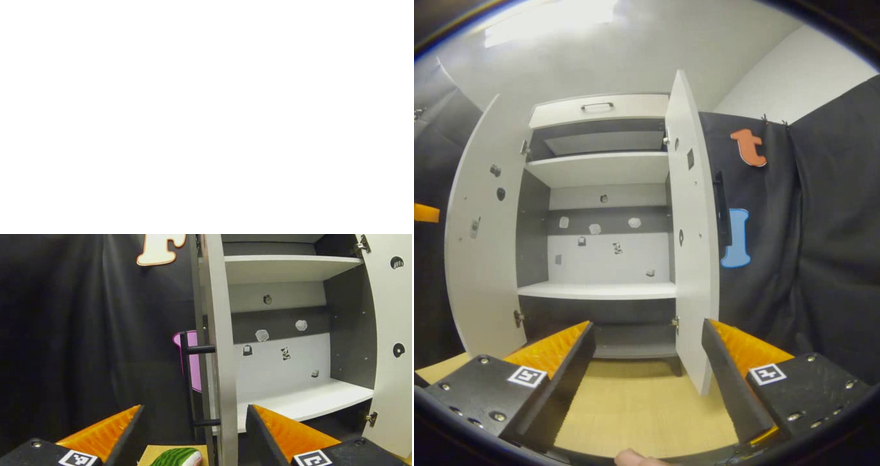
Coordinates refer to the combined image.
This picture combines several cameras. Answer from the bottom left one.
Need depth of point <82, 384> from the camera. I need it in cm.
63.3 cm
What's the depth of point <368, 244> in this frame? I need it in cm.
36.0 cm
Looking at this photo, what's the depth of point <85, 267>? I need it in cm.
62.7 cm
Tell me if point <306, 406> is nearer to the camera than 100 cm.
yep
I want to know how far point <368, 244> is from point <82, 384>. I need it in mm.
1009 mm
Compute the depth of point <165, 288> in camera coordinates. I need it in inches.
30.5 in
